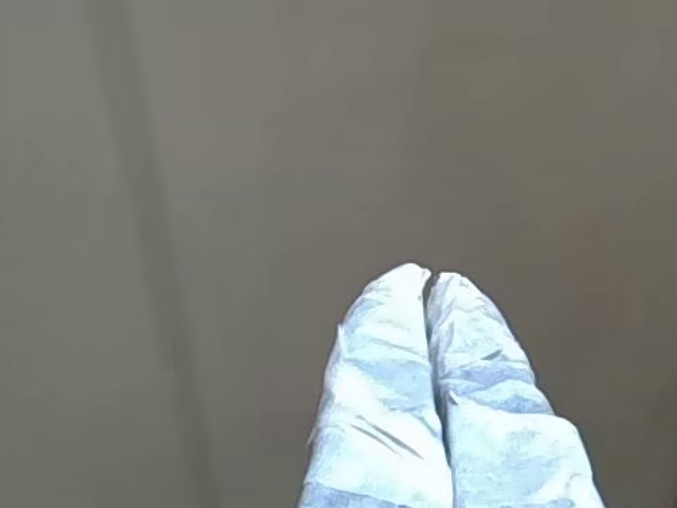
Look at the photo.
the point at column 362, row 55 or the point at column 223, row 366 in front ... point at column 362, row 55
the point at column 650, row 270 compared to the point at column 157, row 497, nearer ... point at column 650, row 270
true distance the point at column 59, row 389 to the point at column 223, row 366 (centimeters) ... 15.9
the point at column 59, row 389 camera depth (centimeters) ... 81.7
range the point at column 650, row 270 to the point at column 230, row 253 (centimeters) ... 36.8
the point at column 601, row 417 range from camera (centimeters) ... 89.1
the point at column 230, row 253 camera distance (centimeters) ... 72.4
